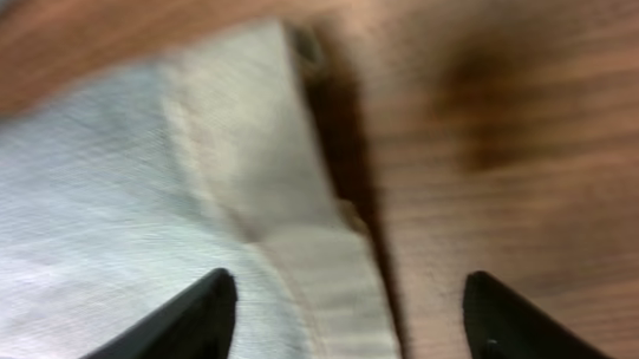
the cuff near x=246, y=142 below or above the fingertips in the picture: Above.
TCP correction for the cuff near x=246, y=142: Left by 37 mm and up by 16 mm.
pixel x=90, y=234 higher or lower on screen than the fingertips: Higher.
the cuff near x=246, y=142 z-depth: 139 mm.
